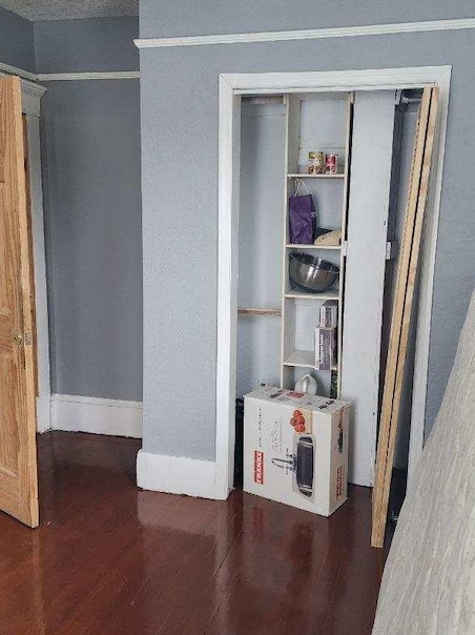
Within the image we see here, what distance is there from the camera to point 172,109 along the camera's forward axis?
2.86 m

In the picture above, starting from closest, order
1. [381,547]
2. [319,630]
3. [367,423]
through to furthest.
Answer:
[319,630], [381,547], [367,423]

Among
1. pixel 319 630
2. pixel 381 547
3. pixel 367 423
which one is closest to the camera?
pixel 319 630

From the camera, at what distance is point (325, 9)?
256cm

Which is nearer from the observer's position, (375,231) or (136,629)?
(136,629)

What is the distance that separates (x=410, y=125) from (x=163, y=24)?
1.46m

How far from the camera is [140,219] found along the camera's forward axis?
3687mm

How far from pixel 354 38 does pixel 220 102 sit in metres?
0.70

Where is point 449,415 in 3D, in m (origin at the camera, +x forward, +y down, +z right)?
(1.40, 0.24, 0.52)

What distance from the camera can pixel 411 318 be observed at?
9.13 feet

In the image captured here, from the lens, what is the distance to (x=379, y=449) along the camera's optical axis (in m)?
2.67

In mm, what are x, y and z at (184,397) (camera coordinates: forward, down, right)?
(3118, 432, -286)

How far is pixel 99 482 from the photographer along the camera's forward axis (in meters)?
3.36

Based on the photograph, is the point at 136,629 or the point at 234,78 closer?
the point at 136,629

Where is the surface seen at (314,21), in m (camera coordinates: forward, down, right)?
(2.58, -1.37, 0.36)

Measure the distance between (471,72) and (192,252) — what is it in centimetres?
155

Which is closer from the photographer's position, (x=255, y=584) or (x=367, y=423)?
(x=255, y=584)

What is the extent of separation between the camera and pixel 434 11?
95.4 inches

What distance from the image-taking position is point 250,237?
358cm

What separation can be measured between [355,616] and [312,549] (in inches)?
18.2

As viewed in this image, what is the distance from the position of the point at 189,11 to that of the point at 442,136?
4.46ft

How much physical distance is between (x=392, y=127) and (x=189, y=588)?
7.82 feet

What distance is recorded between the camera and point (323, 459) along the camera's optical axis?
116 inches
